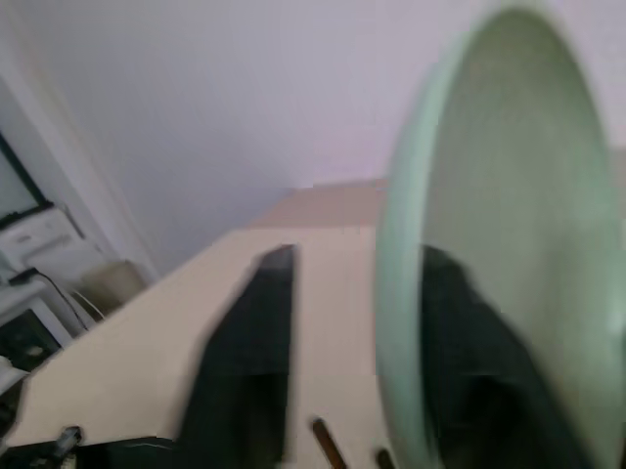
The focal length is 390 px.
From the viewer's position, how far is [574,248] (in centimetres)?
17.5

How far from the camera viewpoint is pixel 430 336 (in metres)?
0.064

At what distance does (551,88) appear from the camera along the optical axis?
14.7cm

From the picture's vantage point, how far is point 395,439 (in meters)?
0.071

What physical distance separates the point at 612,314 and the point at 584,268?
22mm

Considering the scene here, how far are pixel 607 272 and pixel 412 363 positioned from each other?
0.504ft

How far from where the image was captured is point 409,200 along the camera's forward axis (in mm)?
73

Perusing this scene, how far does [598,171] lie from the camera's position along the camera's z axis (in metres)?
0.166

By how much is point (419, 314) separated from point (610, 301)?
0.150 metres

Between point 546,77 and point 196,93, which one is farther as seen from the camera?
point 196,93

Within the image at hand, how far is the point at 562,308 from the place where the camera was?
0.561 ft

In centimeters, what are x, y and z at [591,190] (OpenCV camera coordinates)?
(12.5, -2.0, 16.9)

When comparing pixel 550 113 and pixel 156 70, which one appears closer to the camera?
pixel 550 113

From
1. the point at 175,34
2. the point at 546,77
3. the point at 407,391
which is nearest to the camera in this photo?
the point at 407,391

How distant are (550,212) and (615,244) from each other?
0.031 meters

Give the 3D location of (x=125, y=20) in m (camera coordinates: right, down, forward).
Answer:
(-0.428, -0.504, 0.896)

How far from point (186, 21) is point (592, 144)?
0.866 m

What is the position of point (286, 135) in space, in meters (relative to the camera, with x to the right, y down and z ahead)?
(-0.047, -0.214, 0.836)

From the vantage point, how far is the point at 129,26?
0.904m

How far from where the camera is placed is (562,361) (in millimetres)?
163

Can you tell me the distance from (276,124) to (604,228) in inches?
28.89

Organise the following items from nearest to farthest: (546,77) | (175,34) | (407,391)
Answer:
(407,391), (546,77), (175,34)
